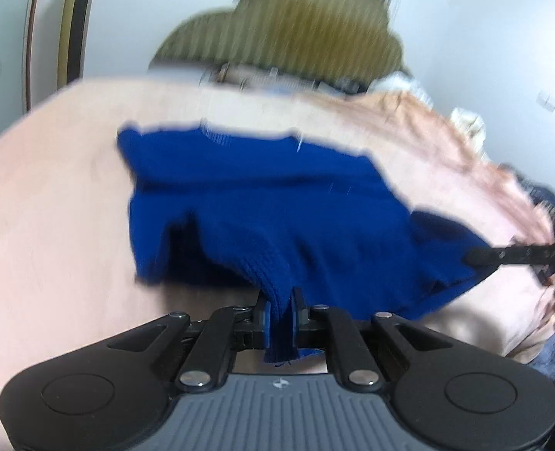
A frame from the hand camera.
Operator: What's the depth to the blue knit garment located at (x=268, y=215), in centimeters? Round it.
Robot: 31 cm
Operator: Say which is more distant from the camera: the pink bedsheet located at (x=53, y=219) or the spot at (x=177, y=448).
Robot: The pink bedsheet located at (x=53, y=219)
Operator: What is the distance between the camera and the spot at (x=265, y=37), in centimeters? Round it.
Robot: 142 cm
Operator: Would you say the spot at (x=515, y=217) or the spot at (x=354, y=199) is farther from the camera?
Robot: The spot at (x=515, y=217)
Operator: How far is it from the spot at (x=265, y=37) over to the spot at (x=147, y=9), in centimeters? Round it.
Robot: 70 cm
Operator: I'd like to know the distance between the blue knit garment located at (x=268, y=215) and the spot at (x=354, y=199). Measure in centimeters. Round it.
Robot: 16 cm
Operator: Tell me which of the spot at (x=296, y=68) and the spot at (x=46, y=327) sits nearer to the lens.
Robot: The spot at (x=46, y=327)
